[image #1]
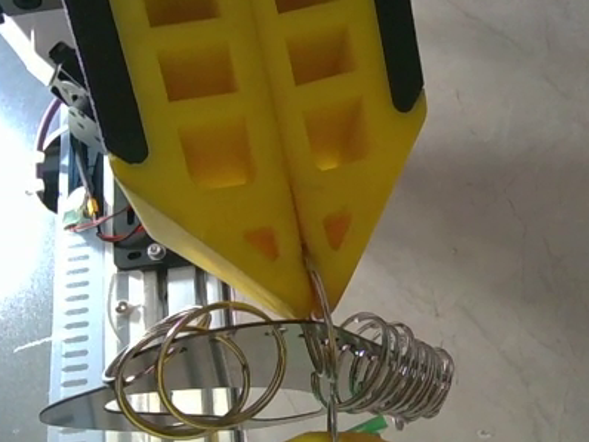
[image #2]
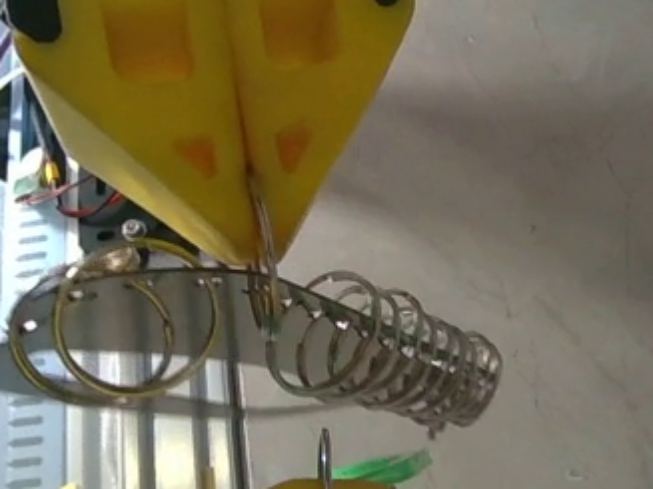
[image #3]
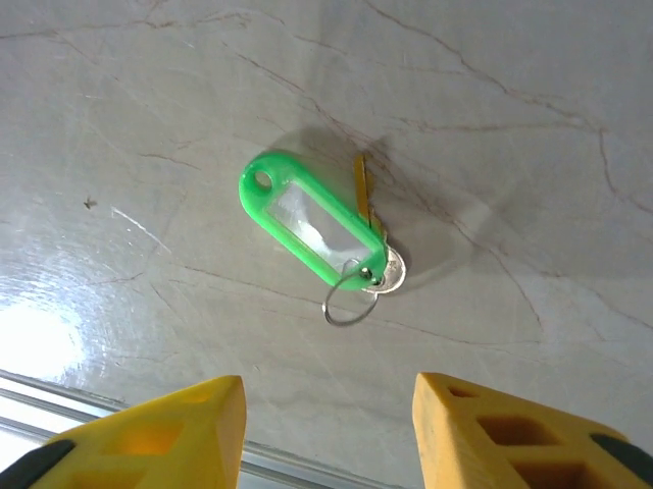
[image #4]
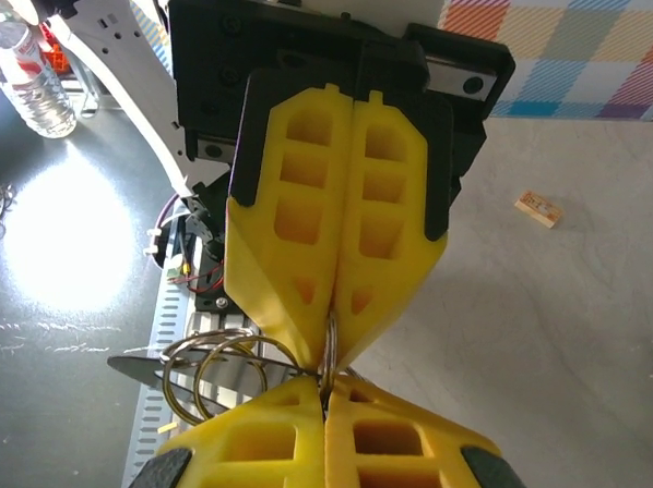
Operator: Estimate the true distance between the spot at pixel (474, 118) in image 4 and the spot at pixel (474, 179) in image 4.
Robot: 55.9 cm
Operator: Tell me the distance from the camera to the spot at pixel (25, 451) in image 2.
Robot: 42.1 cm
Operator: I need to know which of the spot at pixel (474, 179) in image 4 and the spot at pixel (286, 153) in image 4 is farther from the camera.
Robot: the spot at pixel (474, 179) in image 4
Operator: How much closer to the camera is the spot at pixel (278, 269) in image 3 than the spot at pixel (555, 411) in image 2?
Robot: 28.5 cm
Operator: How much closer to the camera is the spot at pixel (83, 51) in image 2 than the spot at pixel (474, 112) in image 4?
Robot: 4.7 cm
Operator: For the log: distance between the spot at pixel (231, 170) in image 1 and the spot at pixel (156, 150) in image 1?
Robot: 1.3 cm
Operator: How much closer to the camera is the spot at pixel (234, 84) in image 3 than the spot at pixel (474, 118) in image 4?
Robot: 4.2 cm
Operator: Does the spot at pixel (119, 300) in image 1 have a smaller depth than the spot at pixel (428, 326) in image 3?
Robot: no
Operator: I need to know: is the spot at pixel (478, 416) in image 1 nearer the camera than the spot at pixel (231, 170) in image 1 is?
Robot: no
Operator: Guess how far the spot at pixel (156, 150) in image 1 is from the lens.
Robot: 8.7 cm
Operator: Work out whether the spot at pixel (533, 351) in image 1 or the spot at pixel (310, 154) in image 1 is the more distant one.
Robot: the spot at pixel (533, 351) in image 1
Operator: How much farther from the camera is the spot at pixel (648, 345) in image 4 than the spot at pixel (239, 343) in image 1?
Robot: 44.1 cm
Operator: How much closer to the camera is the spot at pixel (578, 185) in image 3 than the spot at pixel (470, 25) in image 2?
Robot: 41.7 cm
